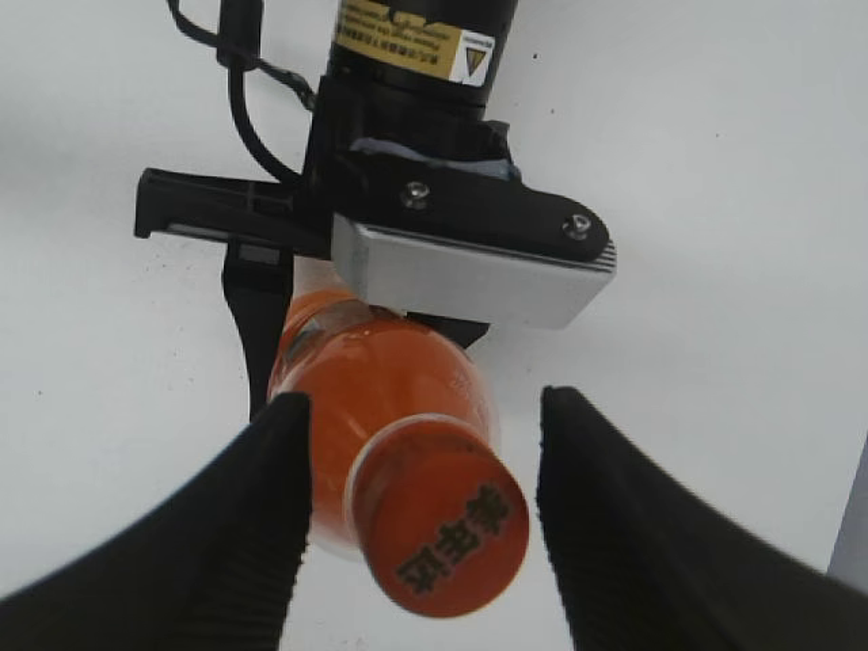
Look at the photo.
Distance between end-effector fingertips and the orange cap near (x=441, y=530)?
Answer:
0.016 metres.
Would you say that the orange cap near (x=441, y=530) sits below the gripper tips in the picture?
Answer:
Yes.
